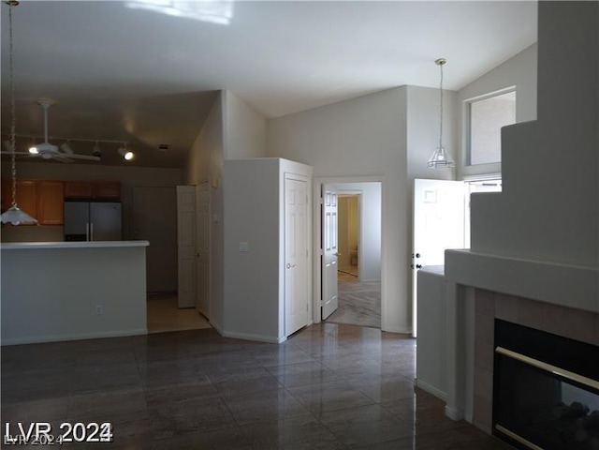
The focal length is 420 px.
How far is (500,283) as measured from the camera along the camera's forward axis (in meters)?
2.77

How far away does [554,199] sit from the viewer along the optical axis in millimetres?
2500

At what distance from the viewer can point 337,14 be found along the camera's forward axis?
353 centimetres

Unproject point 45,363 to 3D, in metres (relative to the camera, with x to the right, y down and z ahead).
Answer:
(-2.61, 1.42, 4.31)

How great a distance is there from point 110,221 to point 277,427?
6227 mm

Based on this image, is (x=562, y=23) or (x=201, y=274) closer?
(x=562, y=23)

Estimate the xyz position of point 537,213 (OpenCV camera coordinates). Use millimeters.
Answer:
(1483, -73, 2611)

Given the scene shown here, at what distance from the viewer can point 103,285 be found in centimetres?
529

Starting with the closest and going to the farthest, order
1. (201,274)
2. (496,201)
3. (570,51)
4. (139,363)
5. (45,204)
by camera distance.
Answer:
(570,51)
(496,201)
(139,363)
(201,274)
(45,204)

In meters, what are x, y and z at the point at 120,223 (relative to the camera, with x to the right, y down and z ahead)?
(-3.45, -0.03, 8.08)

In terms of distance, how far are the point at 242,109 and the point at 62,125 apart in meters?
2.93

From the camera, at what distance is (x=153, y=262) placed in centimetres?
857

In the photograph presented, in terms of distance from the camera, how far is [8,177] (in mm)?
7797

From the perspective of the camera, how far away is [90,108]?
5.77 meters

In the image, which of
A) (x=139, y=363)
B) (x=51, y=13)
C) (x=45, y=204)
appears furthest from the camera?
(x=45, y=204)

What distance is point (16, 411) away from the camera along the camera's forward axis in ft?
10.6

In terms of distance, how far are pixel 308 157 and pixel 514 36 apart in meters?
2.87

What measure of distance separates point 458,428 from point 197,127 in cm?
550

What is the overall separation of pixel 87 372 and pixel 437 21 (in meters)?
4.63

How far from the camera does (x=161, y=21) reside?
3.71m

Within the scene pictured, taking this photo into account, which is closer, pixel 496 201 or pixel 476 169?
pixel 496 201

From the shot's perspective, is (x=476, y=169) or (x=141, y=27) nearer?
(x=141, y=27)

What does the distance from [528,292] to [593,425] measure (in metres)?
0.78
